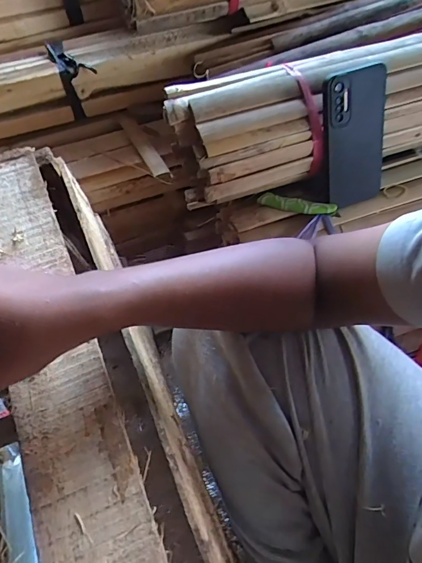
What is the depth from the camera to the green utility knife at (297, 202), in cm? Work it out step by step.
Edges: (257, 198), (336, 212)
True span across the line of sight ≈ 10.4 cm
Span in pixels = √((336 - 257)² + (212 - 198)²) = 80 px
Focal length ≈ 390 px
Distance = focal length · true span / span in pixels = 390 · 10.4 / 80 = 50.7 cm
